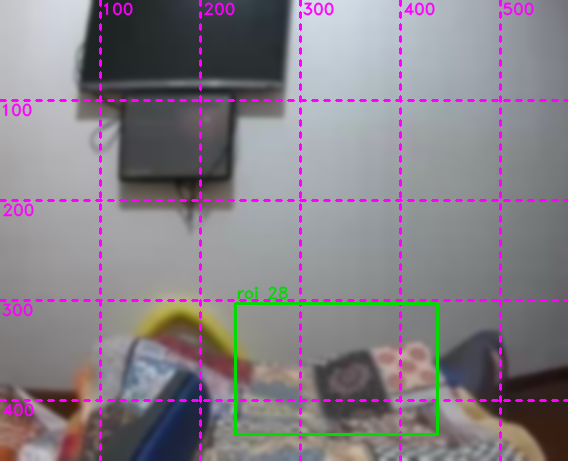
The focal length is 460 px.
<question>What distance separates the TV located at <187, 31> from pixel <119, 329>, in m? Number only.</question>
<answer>1.06</answer>
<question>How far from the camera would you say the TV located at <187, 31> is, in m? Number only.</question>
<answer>1.44</answer>
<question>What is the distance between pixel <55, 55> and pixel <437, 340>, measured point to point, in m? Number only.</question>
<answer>1.87</answer>
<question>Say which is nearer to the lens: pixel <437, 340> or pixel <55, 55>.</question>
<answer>pixel <55, 55></answer>
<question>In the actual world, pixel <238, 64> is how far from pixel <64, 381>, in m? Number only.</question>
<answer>1.32</answer>
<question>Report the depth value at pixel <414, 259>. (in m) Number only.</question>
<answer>1.70</answer>
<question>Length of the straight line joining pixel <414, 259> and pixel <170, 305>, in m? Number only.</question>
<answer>0.93</answer>
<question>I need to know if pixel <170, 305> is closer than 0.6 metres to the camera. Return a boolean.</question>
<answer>false</answer>
